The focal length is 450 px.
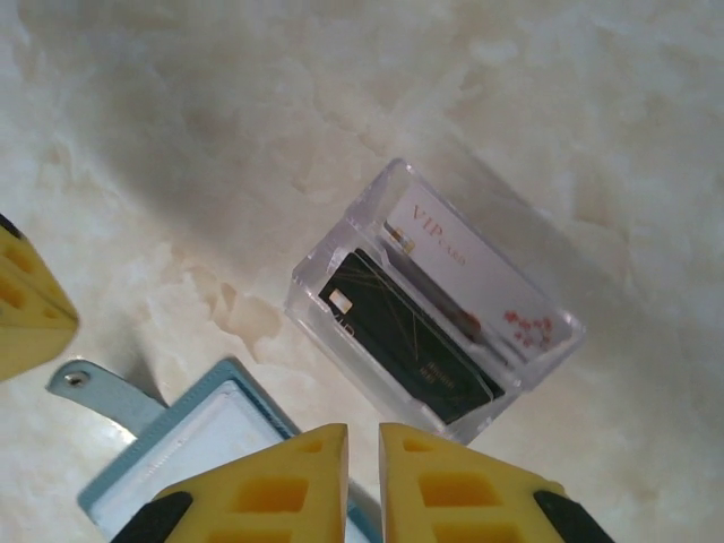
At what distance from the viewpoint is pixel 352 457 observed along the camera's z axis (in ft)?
0.74

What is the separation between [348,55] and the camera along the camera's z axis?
0.840 feet

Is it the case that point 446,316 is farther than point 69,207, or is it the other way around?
point 69,207

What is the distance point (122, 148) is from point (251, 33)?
3.98 inches

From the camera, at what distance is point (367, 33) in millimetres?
258

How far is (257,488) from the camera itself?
7.0 centimetres

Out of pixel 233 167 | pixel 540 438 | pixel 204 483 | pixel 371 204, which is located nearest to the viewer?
pixel 204 483

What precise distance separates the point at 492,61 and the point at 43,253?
27.6 cm

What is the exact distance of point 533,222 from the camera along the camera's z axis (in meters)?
0.24

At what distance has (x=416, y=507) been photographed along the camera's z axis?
0.06 meters

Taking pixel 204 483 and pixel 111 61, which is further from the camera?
pixel 111 61

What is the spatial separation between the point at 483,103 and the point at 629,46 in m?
0.09

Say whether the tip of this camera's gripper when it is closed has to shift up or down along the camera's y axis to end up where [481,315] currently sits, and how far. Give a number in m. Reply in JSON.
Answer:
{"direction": "up", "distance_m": 0.019}

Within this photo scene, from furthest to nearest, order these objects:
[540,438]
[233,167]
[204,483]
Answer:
[233,167]
[540,438]
[204,483]

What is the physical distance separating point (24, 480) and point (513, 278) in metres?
0.27

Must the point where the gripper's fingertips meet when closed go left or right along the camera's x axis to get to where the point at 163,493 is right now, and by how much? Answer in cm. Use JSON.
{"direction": "left", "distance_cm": 3.0}

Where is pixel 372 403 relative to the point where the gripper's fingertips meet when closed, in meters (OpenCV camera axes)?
(0.005, 0.030, 0.136)

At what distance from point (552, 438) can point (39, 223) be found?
0.992 feet

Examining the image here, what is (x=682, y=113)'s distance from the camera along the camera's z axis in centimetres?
24.3

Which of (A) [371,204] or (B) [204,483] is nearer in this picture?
(B) [204,483]

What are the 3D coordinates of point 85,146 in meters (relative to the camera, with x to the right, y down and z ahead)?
(-0.160, -0.075, 0.255)

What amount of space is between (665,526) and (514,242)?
158 millimetres

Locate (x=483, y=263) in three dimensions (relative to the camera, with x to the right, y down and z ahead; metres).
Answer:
(0.048, -0.005, 0.177)

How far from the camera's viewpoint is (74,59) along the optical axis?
0.26 m

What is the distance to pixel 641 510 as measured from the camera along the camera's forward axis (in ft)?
0.71

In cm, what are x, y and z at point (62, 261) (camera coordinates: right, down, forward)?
(-16.7, -0.8, 24.6)

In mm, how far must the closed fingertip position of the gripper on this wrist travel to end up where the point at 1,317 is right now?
103
